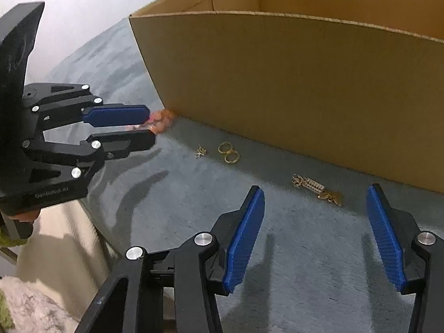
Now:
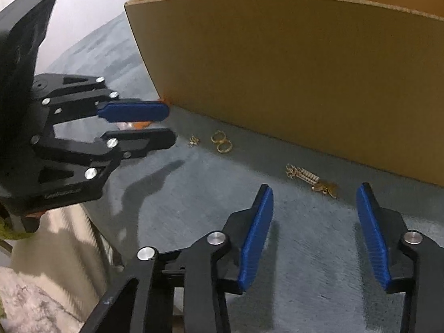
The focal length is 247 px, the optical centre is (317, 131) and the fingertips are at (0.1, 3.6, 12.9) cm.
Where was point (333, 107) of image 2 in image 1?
[338, 120]
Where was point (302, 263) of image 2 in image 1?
[311, 268]
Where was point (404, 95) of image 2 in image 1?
[403, 110]
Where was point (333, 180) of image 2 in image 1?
[337, 188]
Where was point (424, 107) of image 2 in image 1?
[422, 120]
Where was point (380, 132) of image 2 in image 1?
[382, 143]
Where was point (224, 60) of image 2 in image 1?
[231, 75]
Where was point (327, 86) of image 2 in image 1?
[332, 101]
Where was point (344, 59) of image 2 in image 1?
[347, 76]
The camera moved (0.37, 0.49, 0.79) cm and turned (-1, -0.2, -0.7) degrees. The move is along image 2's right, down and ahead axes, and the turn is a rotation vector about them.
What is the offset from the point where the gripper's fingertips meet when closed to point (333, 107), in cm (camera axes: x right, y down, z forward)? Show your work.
In image 1: (338, 120)
Lens distortion: small
With the camera's turn undone = (338, 120) rotated by (1, 0.2, 0.7) degrees = (339, 116)
Shift in y = 116 - 107 = 9 px, too small to triangulate
Depth ≈ 13.7 cm
Right of the camera = (x - centre x) * depth / focal length = (333 - 317) * 13.7 / 247 = 0.9 cm
Down from the camera = (y - centre y) * depth / focal length = (107 - 131) * 13.7 / 247 = -1.3 cm
From the fingertips = (right, down, depth) - fingertips = (0.9, -1.3, 13.7) - (0.1, 3.6, 12.9) = (0.8, -4.9, 0.8) cm
Between the fingers? no
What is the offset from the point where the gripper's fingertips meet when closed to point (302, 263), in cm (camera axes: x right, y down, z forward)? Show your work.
In image 1: (311, 268)
Lens distortion: too large to triangulate
Depth ≈ 12.1 cm
Right of the camera ≈ -0.8 cm
Down from the camera ≈ 7.2 cm
From the fingertips = (right, down, depth) - fingertips = (-0.8, 7.2, 12.1) - (0.1, 3.6, 12.9) = (-0.9, 3.6, -0.8) cm
Between the fingers? no
